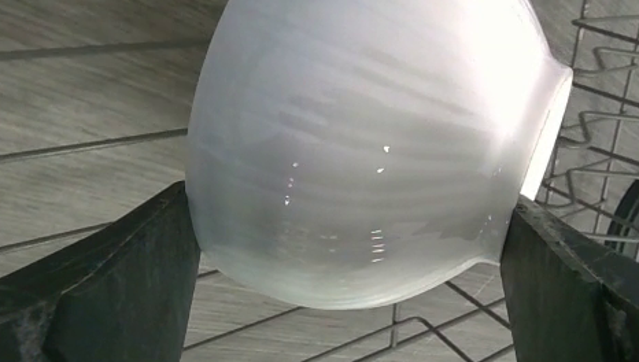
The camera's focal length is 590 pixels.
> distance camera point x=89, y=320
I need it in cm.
8.8 cm.
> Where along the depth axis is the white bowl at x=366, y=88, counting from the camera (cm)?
11.6 cm.
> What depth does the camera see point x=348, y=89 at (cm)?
11.5 cm.
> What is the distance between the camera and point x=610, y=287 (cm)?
8.2 cm.
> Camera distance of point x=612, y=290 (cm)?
8.1 cm.
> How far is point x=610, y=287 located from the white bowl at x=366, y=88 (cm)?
5.7 cm.
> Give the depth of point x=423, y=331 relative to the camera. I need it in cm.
36.4 cm.
